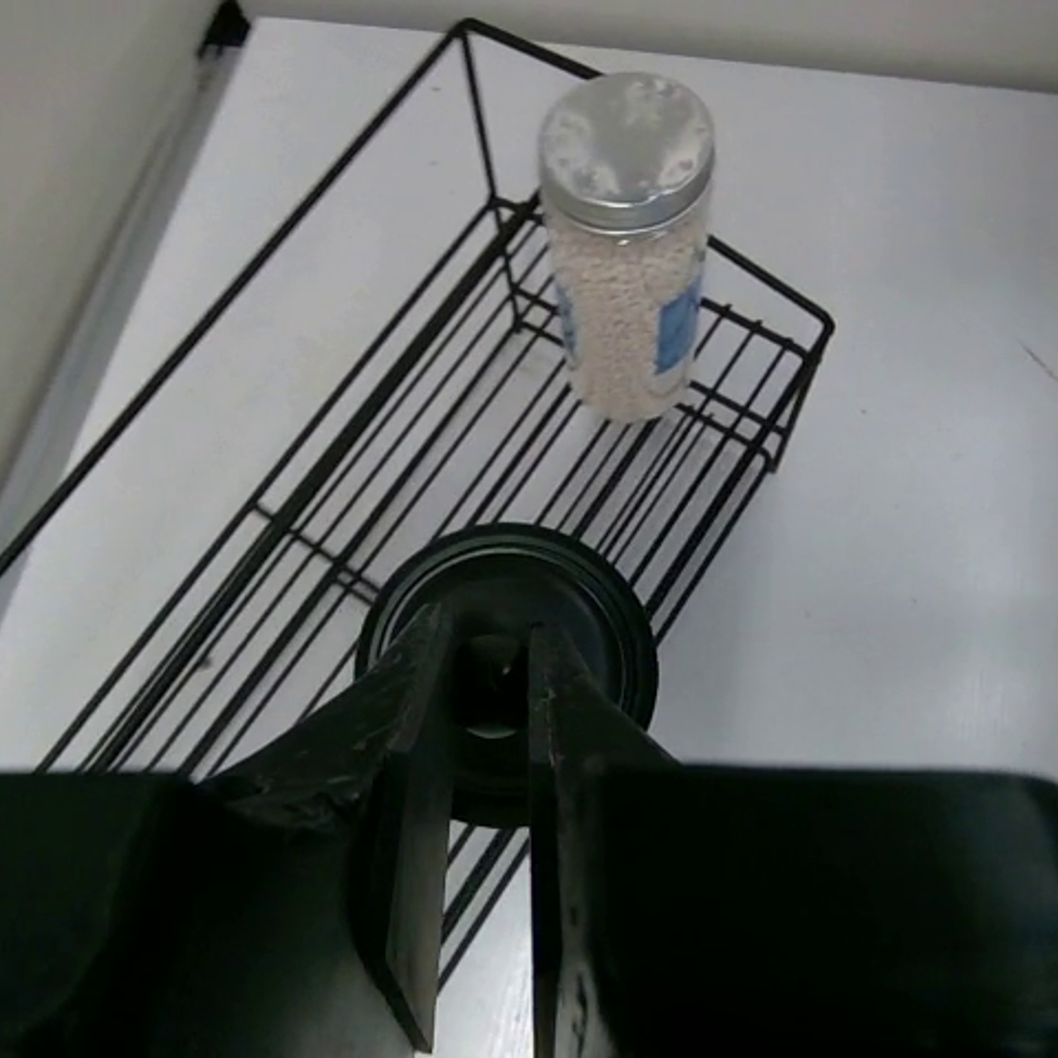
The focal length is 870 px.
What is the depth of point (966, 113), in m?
0.620
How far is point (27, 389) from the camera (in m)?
0.608
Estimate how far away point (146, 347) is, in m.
0.618
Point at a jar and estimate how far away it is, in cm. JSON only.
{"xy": [629, 137], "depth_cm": 27.9}
